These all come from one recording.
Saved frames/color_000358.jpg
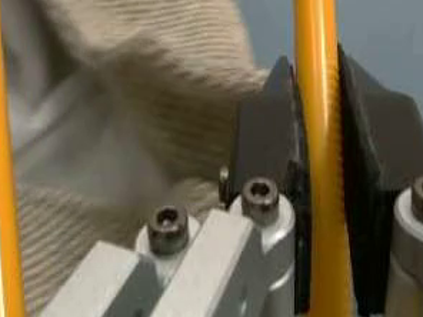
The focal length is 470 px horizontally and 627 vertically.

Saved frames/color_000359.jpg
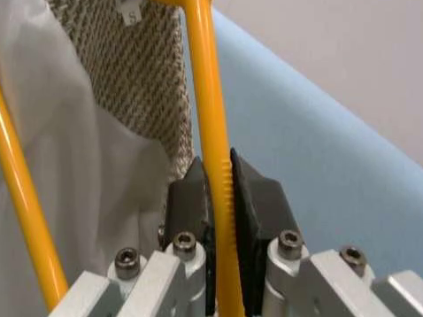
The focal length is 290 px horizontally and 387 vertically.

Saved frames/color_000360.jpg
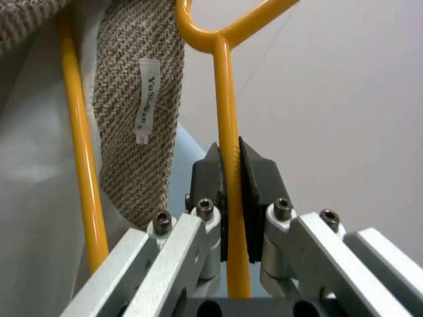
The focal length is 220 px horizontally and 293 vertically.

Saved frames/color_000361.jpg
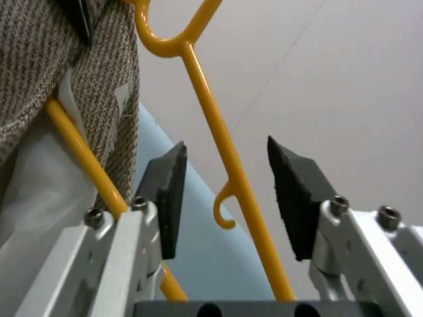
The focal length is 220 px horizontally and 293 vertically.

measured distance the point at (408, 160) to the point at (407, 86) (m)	0.182
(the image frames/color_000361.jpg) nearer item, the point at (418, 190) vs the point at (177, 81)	point at (418, 190)
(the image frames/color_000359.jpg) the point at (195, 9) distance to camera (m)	0.129
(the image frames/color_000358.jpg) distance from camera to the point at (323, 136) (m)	0.114
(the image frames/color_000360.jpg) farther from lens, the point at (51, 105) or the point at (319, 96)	point at (319, 96)
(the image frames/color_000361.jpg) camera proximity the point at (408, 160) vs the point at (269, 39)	point at (408, 160)
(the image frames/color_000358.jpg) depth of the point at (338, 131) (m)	0.114
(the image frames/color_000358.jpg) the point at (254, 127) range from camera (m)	0.104
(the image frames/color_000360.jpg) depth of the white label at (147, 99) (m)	0.157
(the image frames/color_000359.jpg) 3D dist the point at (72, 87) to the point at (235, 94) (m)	0.428
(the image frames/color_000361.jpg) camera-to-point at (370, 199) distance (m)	0.633
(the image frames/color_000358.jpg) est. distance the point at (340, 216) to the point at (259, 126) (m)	0.027
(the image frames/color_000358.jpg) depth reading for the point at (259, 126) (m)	0.104
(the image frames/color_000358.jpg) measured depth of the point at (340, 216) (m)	0.112
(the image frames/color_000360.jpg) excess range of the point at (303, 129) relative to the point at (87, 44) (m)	0.514
